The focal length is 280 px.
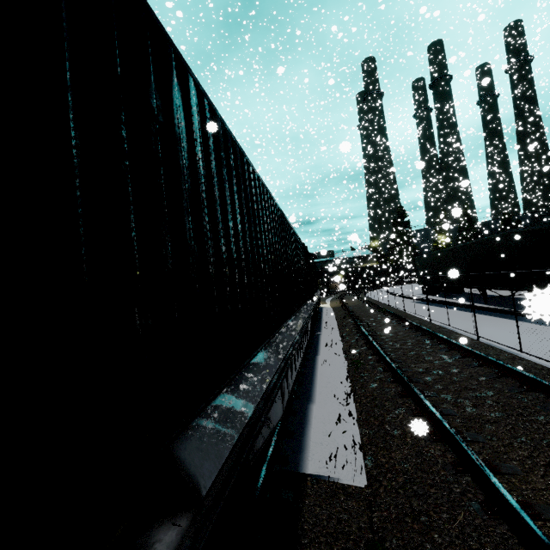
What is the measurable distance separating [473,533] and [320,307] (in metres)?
22.6

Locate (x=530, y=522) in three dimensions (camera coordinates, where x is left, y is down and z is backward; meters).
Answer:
(-2.09, 2.02, -2.25)

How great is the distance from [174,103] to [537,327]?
14.7m

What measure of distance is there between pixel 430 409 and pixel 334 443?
1573 mm

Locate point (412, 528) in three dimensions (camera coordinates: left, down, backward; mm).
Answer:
(-1303, 2391, -2598)

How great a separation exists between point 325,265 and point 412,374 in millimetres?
64732

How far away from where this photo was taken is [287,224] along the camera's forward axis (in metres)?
7.06

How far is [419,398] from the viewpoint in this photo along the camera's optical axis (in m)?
4.64

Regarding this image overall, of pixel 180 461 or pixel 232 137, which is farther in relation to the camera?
pixel 232 137

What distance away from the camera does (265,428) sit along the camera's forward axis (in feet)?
8.71

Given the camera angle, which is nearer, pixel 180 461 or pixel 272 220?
pixel 180 461

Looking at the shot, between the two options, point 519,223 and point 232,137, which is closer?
point 232,137

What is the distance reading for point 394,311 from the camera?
17016mm

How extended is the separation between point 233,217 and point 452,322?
1329 centimetres

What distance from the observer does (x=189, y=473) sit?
4.01ft

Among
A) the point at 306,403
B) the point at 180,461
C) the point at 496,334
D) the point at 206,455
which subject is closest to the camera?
the point at 180,461

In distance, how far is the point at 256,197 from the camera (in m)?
3.94

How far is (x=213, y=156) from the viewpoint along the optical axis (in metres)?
2.38

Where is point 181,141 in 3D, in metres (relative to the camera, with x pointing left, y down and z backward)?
(0.62, -0.89, -1.83)

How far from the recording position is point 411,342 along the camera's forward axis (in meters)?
9.13

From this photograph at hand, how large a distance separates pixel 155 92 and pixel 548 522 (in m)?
4.60

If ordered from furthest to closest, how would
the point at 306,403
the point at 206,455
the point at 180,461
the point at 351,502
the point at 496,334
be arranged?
1. the point at 496,334
2. the point at 306,403
3. the point at 351,502
4. the point at 206,455
5. the point at 180,461

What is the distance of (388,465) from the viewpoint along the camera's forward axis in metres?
3.50
